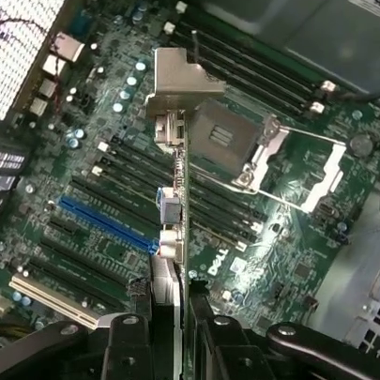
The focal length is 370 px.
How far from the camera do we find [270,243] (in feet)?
1.123

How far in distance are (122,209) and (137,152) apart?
52 millimetres

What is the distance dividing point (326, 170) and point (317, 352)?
0.222 m

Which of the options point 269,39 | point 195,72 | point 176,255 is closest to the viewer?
point 195,72

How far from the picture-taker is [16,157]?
286mm

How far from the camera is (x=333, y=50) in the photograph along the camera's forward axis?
0.997 ft

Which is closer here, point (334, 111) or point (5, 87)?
point (5, 87)

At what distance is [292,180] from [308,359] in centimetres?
26.0

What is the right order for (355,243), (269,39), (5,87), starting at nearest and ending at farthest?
(5,87), (269,39), (355,243)

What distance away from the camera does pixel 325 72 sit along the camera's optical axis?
33.9cm

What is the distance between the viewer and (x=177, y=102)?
0.441 feet

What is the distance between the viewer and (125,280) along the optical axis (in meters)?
0.327

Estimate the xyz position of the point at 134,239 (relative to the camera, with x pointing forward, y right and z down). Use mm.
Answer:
(323, -49, 44)

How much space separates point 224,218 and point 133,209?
81 millimetres

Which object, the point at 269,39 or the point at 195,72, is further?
the point at 269,39

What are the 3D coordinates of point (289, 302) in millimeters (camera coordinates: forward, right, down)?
(346, 89, 102)

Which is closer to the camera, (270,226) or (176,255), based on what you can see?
(176,255)

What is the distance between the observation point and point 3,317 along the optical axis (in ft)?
0.998

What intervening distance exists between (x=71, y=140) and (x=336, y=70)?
0.776 ft

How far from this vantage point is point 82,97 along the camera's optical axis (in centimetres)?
32.0

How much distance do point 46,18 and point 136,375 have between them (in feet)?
0.880

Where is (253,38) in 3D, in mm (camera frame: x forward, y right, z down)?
(335, 56, -136)

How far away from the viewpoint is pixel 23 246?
31.9 centimetres
